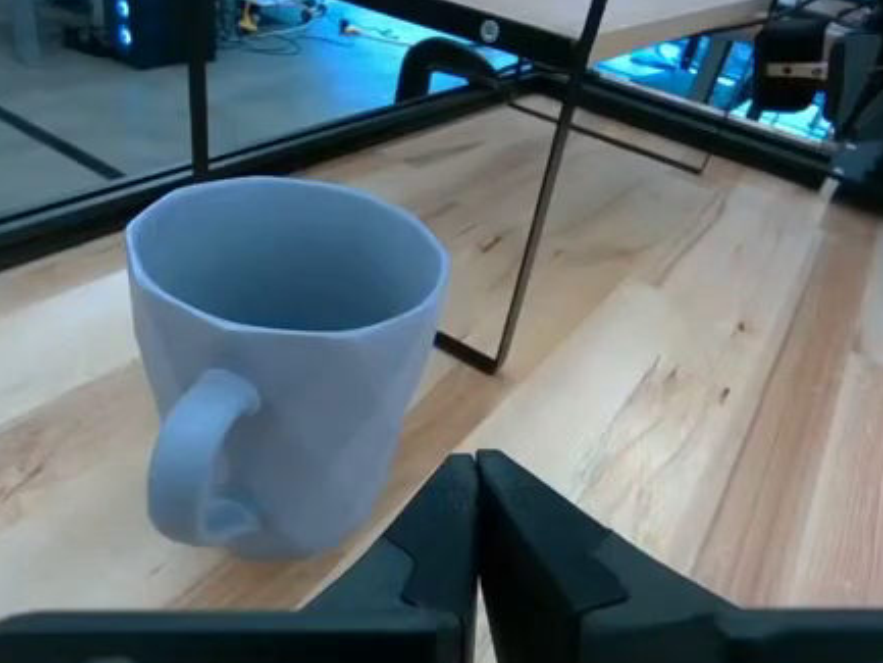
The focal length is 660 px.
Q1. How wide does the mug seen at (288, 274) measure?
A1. 7.3 cm

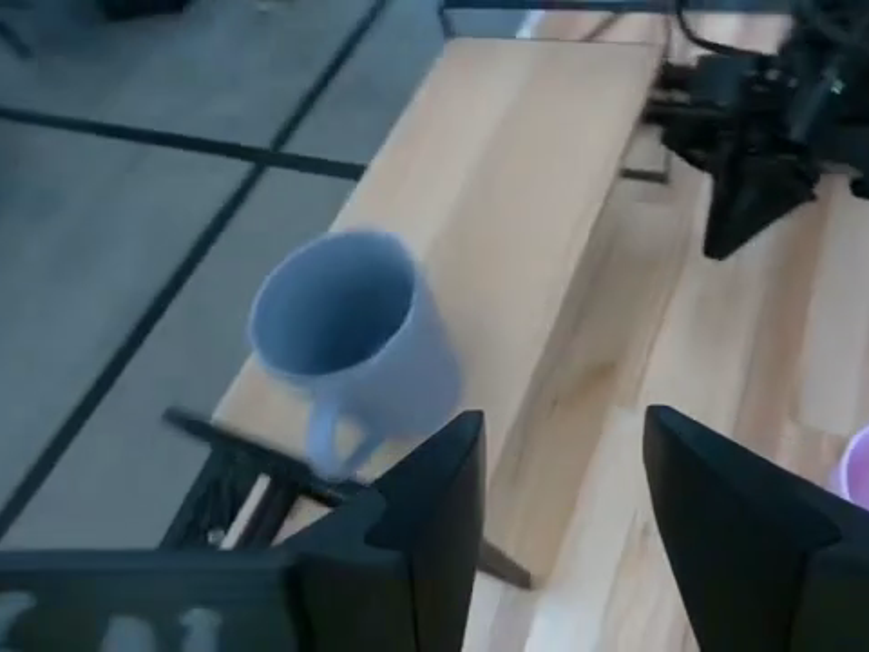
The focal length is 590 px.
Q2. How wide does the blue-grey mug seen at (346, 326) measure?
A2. 7.6 cm

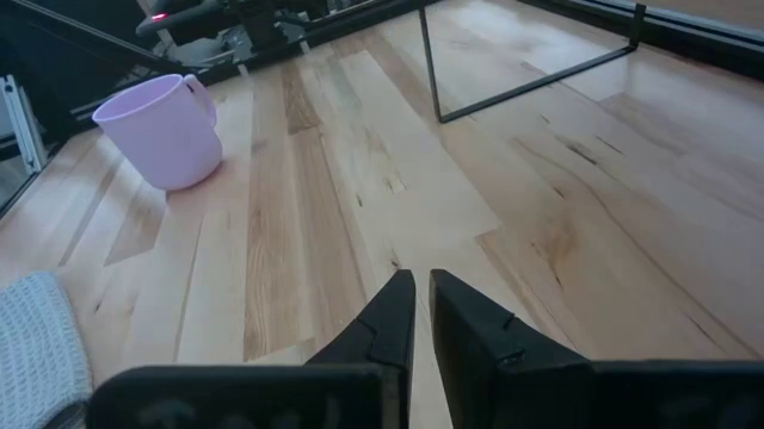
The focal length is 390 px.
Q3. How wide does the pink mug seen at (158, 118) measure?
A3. 10.3 cm

